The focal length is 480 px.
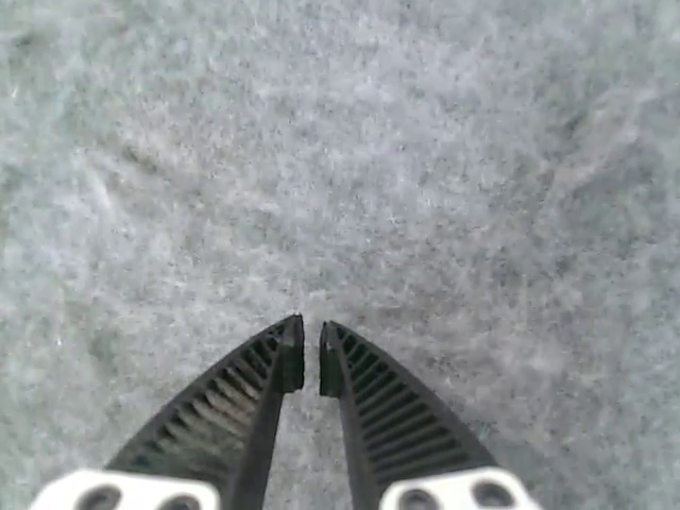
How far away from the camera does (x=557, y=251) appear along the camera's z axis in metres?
0.141

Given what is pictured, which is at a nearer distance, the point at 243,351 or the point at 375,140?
the point at 243,351

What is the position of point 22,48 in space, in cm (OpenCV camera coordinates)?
(-10.1, -6.4, 14.7)

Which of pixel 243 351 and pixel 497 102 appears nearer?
pixel 243 351

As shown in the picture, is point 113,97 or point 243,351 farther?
point 113,97

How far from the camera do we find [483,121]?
0.147m

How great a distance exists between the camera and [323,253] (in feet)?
0.462

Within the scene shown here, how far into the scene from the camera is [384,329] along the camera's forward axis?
0.138 metres

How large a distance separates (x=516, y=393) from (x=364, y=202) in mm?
70

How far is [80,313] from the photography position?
0.449 feet

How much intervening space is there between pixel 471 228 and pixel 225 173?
7.5 cm

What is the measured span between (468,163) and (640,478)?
102mm

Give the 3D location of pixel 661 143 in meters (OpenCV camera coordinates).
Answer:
(0.095, -0.034, 0.147)

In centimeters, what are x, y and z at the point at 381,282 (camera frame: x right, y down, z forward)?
(0.9, 0.8, 13.9)

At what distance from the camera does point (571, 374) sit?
0.137 m

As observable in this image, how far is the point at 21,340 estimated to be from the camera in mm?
136

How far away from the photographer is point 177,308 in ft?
0.453

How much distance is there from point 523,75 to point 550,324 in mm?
77

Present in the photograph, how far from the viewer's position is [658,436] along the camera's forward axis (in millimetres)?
136

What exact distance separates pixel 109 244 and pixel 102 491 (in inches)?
3.37

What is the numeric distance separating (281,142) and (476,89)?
6.2cm
